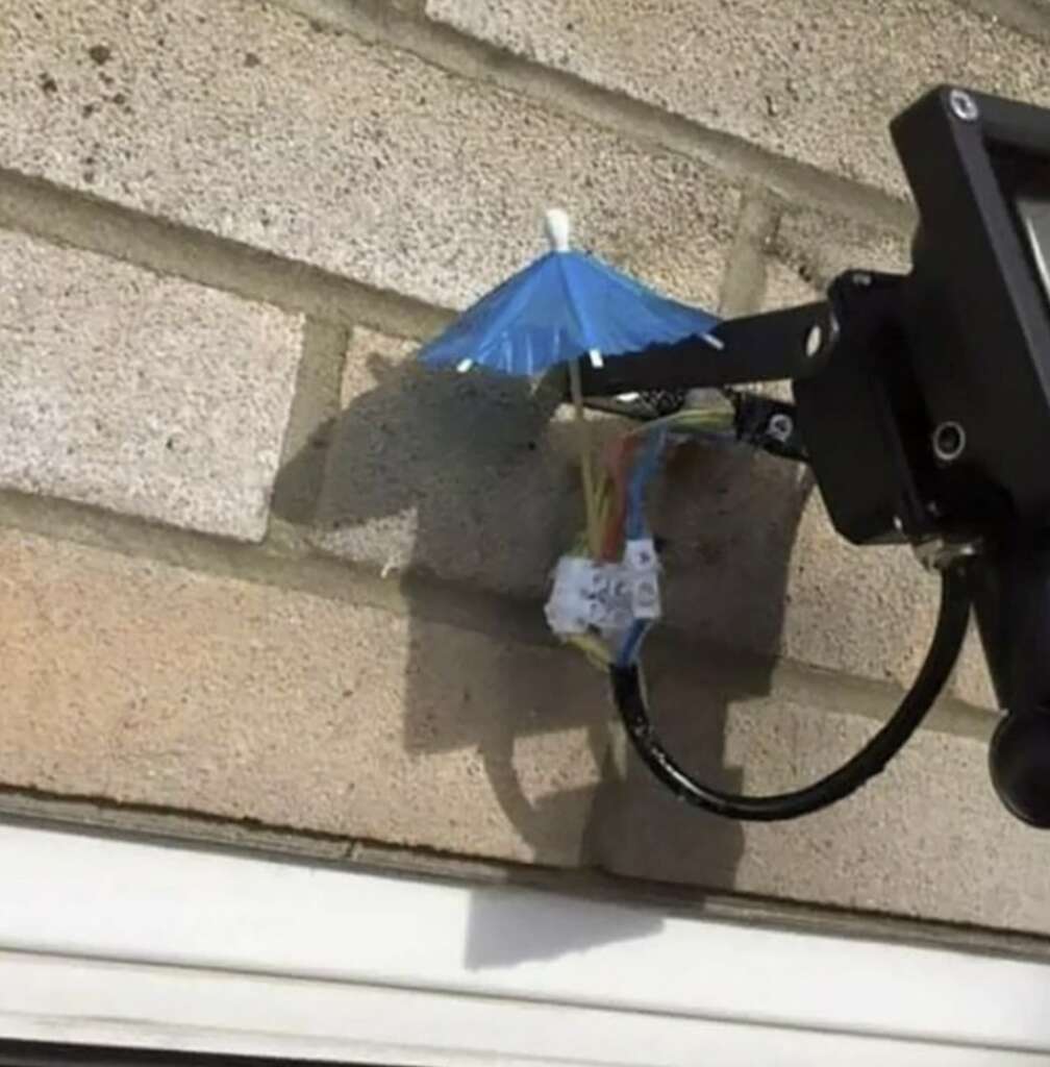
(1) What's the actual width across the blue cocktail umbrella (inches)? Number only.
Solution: 3.8
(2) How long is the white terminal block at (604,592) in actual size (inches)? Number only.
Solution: 1.4
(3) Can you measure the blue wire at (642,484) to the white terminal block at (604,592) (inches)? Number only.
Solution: 1.7
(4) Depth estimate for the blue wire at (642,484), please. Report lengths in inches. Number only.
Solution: 37.4
